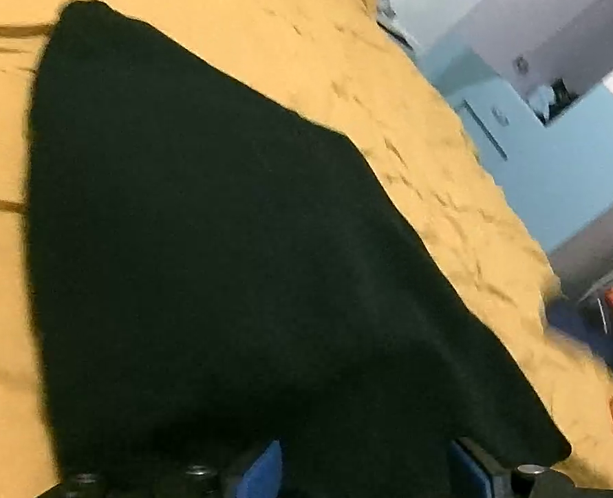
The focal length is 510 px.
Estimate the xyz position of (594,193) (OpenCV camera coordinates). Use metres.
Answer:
(0.964, -0.217, 1.559)

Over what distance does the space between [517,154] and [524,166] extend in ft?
0.194

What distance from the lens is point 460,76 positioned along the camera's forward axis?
2.114 metres

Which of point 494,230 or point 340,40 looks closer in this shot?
point 494,230

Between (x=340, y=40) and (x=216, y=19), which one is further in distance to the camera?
(x=340, y=40)

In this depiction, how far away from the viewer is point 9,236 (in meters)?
0.206

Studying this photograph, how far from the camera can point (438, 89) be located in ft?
7.197

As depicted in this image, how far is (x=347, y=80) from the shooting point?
2.272 feet

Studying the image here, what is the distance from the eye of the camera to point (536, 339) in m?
0.518

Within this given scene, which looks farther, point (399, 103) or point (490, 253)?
point (399, 103)

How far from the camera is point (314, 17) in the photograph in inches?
33.13

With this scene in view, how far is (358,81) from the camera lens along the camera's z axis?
722 mm

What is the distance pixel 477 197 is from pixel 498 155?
4.285 ft

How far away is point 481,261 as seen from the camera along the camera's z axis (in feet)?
1.835

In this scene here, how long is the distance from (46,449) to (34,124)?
7.00 inches

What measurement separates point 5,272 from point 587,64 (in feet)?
7.882

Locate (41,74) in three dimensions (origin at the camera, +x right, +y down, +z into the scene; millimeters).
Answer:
(-168, -114, 283)
